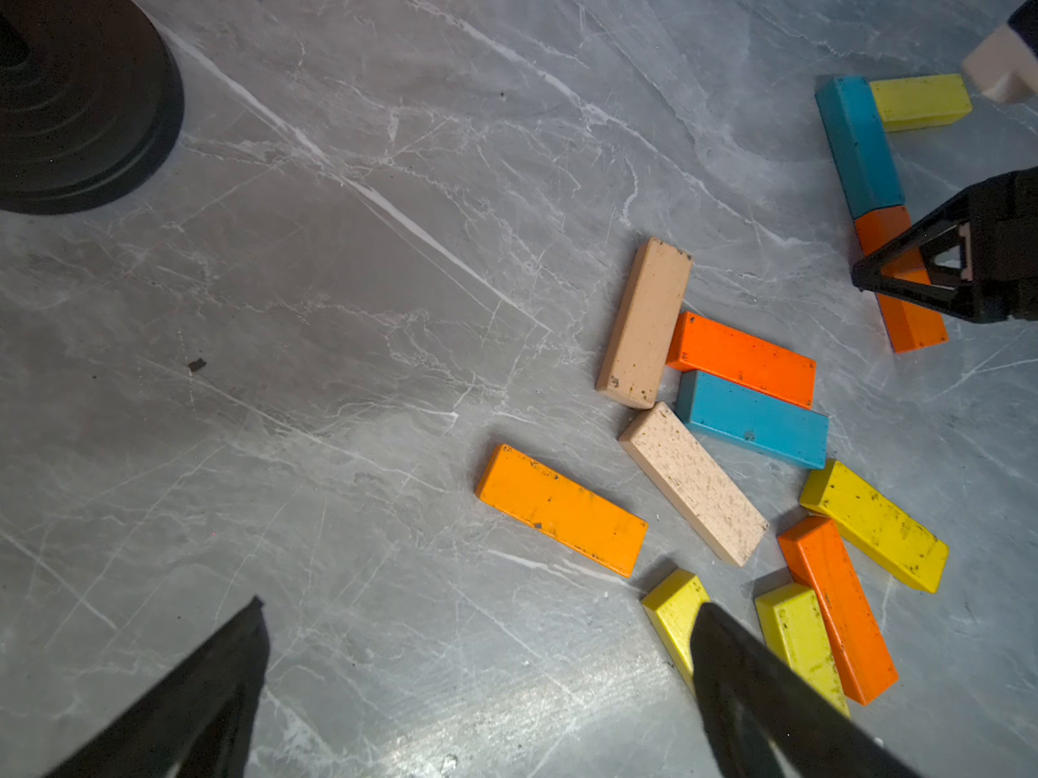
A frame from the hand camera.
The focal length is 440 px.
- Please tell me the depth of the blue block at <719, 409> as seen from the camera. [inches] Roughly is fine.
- 9 inches
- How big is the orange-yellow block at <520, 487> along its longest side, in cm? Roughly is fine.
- 9 centimetres
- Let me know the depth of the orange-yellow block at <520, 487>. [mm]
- 211 millimetres
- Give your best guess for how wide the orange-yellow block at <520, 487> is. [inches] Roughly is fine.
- 1 inch
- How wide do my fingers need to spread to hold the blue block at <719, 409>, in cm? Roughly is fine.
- 3 centimetres
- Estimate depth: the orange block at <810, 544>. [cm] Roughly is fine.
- 24 centimetres
